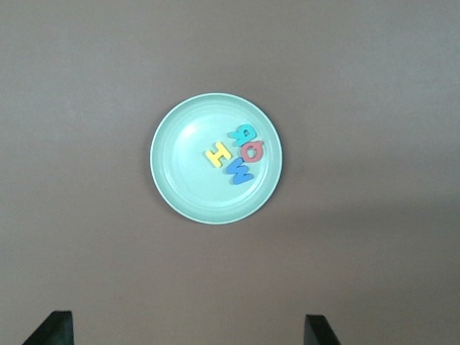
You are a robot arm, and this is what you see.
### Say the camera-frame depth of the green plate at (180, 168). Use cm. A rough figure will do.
62

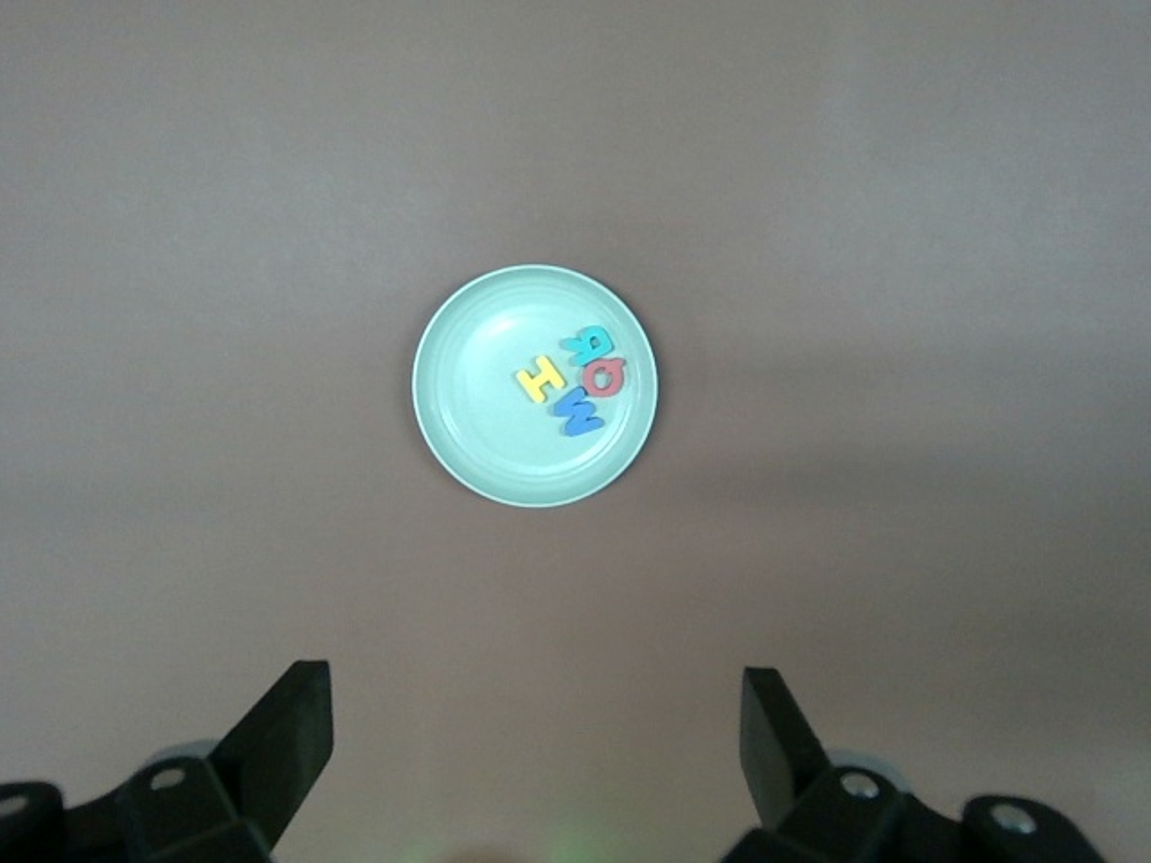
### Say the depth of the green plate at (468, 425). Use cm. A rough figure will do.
59

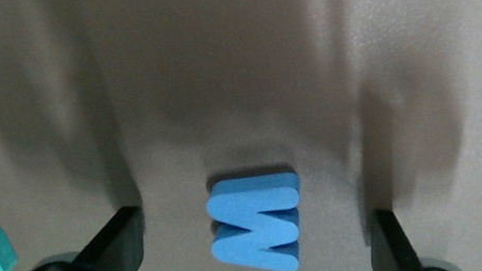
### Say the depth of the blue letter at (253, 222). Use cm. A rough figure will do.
14

